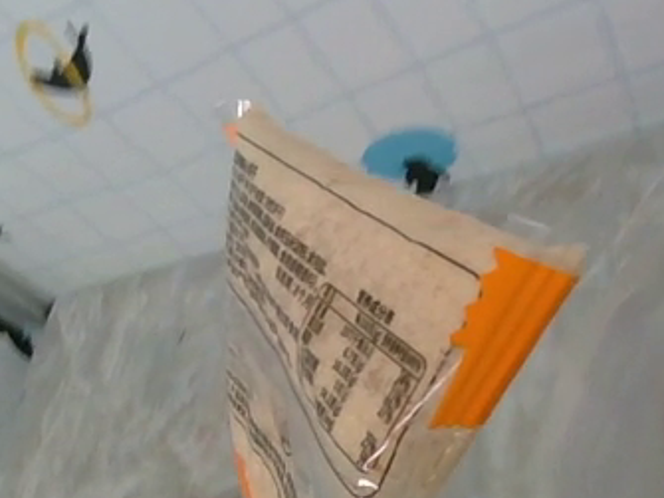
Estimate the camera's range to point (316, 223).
About 4.3 inches
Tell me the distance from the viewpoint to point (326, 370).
About 3.9 inches
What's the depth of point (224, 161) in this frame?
About 29.4 inches
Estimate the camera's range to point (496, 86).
About 24.6 inches
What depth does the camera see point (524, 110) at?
About 25.1 inches
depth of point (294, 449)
About 4.2 inches
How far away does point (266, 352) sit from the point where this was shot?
About 4.6 inches
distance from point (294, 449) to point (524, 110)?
About 22.5 inches
